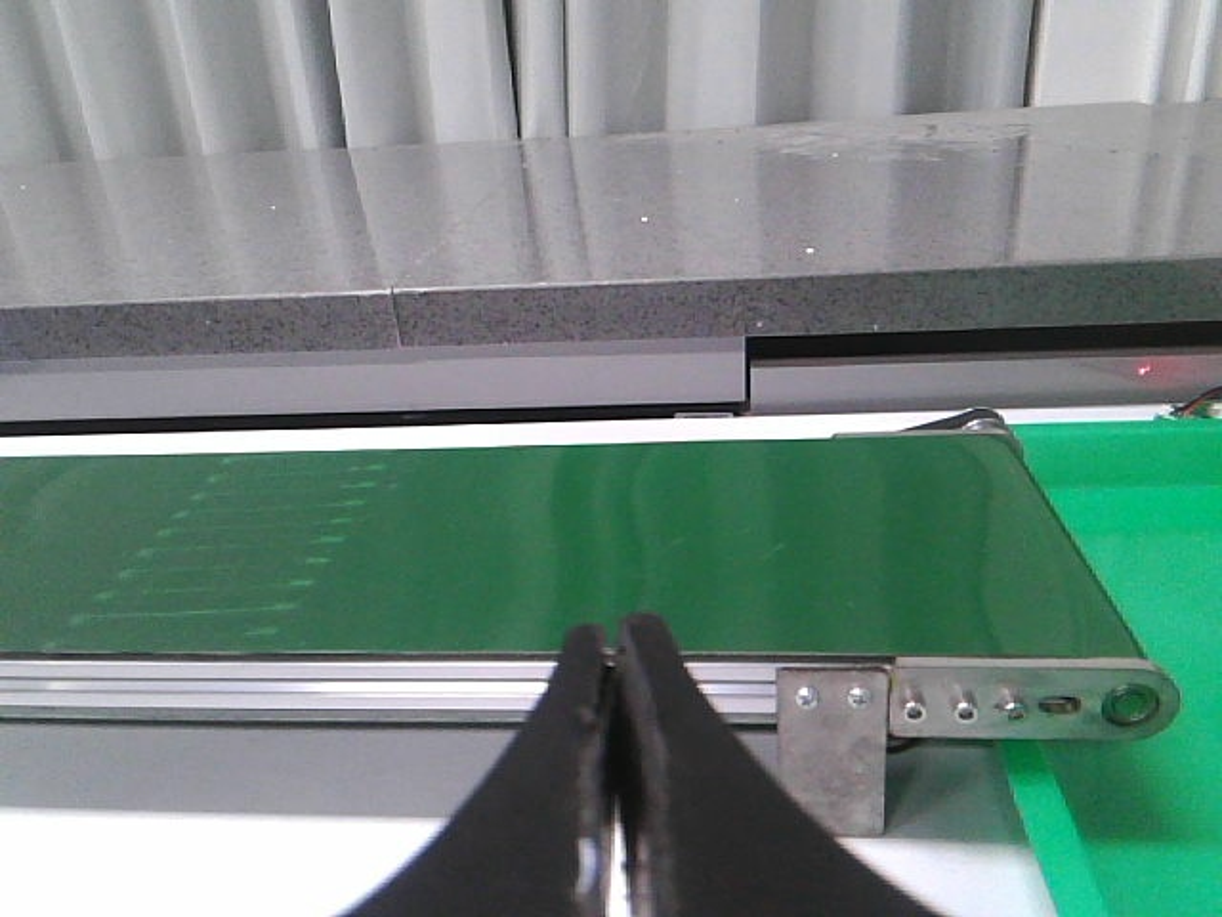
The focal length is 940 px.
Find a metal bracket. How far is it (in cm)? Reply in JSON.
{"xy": [829, 707], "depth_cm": 29.0}
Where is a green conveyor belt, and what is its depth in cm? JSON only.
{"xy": [1121, 816], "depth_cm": 31.0}
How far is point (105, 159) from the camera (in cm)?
123.1
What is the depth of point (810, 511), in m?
0.365
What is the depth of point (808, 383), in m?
0.603
